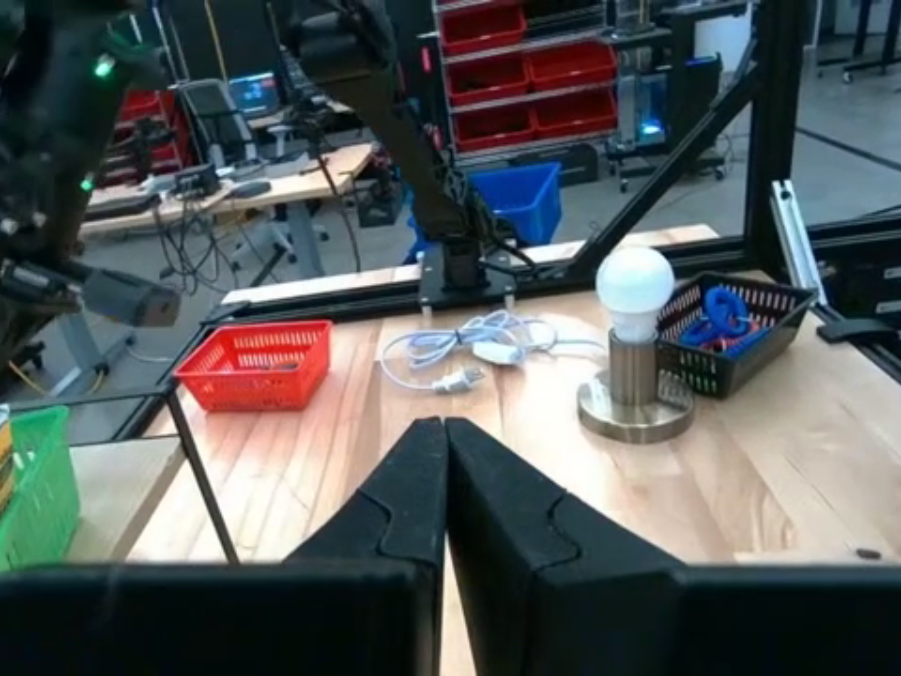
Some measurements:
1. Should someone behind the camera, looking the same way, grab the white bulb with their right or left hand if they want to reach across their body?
Left.
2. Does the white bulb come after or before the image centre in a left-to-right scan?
After.
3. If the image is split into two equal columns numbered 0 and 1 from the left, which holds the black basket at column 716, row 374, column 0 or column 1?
Column 1.
